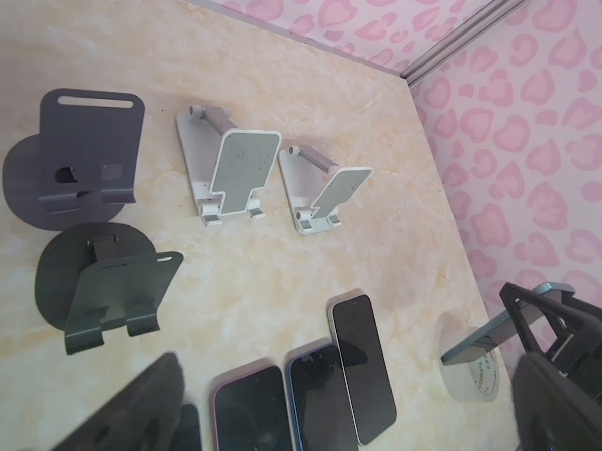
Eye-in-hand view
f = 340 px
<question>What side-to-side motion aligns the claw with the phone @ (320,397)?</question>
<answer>Left by 3.0 centimeters</answer>
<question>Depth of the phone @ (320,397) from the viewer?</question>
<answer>36.6 centimeters</answer>
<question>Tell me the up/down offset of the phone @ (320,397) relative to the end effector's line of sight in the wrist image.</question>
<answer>Down by 27.4 centimeters</answer>
